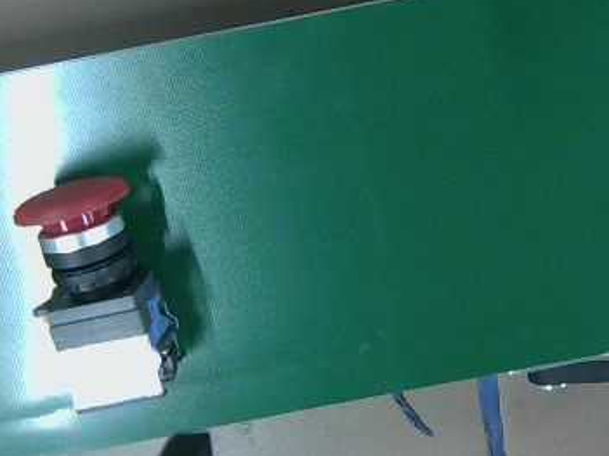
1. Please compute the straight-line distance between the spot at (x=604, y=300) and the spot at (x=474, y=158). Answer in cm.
I get 7.6 cm.
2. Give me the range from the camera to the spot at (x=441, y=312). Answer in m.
About 0.309 m from the camera.
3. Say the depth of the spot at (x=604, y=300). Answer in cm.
30.1 cm from the camera.
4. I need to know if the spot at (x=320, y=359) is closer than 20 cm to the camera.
no
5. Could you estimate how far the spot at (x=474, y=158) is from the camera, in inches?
Somewhere near 11.5 in.
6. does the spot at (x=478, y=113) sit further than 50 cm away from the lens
no
